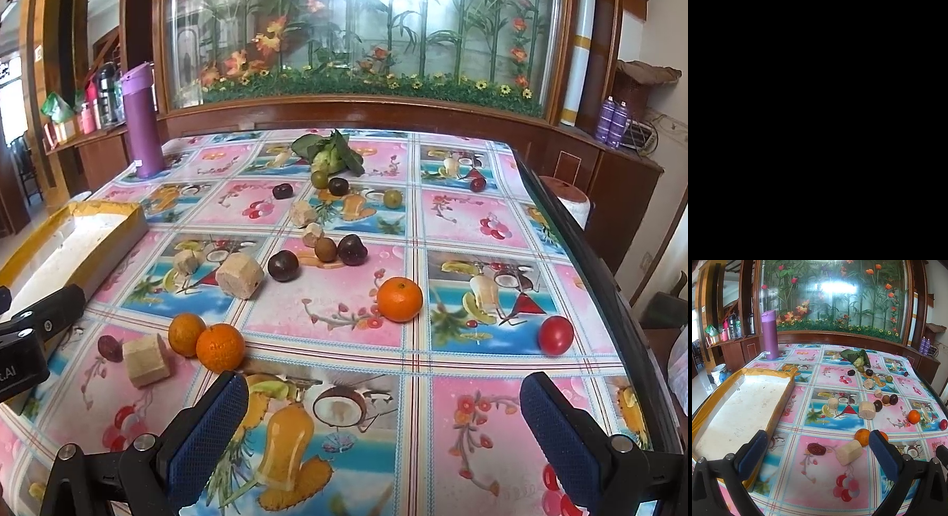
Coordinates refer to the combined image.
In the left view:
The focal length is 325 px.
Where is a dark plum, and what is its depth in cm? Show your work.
Pixel: (283, 265)
Edge pixels: (268, 270), (299, 261)
Size in pixels = √((299 - 268)² + (270 - 261)²) = 32 px
Real size ≈ 2.9 cm
Distance from the camera = focal length · real size / size in pixels = 325 · 2.9 / 32 = 29.5 cm
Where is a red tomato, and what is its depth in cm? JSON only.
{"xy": [557, 334], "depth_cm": 21.9}
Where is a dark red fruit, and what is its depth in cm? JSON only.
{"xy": [108, 348], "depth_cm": 18.9}
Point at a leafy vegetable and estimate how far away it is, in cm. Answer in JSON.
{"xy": [332, 154], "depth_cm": 44.6}
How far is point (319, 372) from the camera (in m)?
0.212
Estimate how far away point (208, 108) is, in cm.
115.9
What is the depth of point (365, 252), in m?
0.297
